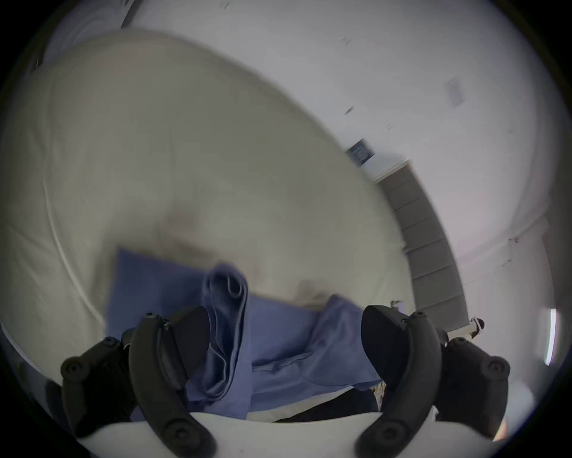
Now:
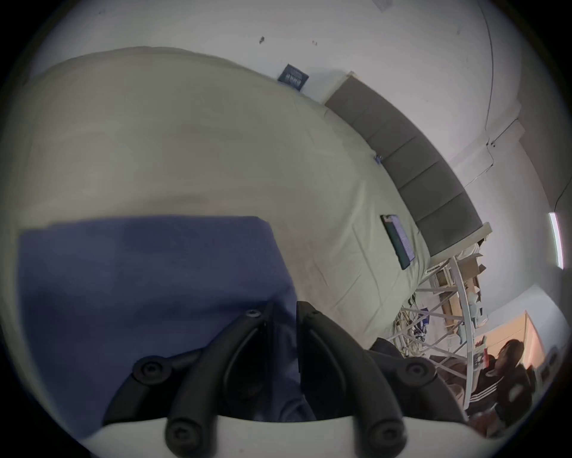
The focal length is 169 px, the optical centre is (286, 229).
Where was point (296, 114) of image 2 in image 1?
[361, 206]
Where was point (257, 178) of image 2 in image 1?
[339, 272]
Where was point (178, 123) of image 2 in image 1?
[307, 218]
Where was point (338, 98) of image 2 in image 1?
[392, 182]
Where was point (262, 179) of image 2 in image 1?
[341, 273]
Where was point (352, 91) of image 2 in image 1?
[405, 180]
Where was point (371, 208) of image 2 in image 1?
[387, 294]
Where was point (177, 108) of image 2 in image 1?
[304, 199]
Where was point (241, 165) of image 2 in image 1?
[334, 262]
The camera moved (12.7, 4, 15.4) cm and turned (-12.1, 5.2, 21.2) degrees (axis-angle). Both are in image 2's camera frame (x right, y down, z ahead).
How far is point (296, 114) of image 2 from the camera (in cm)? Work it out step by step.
In image 1: (361, 206)
Lens distortion: too large to triangulate
Depth ≈ 42.1 cm
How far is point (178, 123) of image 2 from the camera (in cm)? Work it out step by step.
In image 1: (307, 218)
Lens distortion: too large to triangulate
Depth ≈ 16.2 cm
